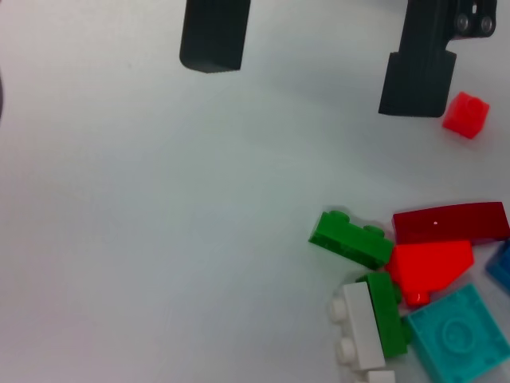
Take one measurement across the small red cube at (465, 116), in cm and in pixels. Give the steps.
True size ≈ 1.8 cm
Edges: (458, 134), (474, 97)
Apparent size = √((474 − 458)² + (134 − 97)²) = 40 px
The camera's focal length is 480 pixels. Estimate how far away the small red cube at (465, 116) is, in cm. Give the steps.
Distance from the camera = focal length × true size ÷ apparent size = 480 × 1.8 ÷ 40 = 21.6 cm
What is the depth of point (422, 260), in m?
0.19
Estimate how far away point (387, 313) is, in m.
0.19
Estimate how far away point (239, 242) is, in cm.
20.3
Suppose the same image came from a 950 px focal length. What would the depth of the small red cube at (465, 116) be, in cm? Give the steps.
Distance from the camera = focal length × true size ÷ apparent size = 950 × 1.8 ÷ 40 = 42.8 cm
